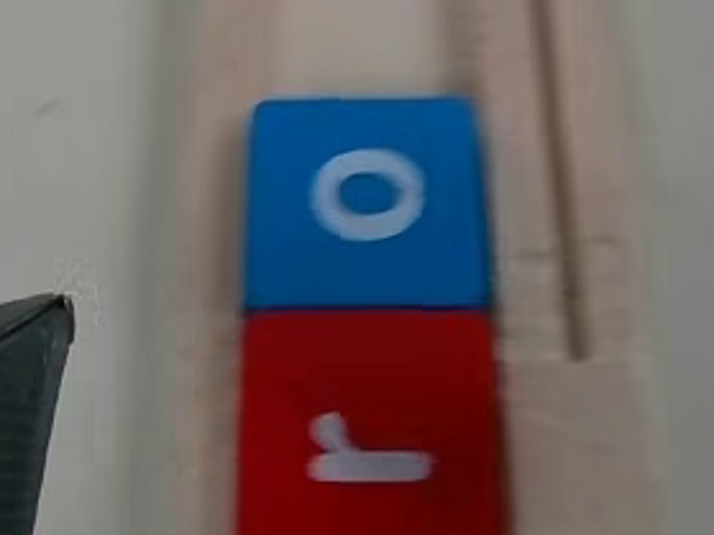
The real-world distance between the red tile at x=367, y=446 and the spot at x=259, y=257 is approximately 0.030 m.
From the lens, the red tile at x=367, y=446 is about 0.124 m away.
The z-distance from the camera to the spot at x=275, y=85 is 0.164 m.
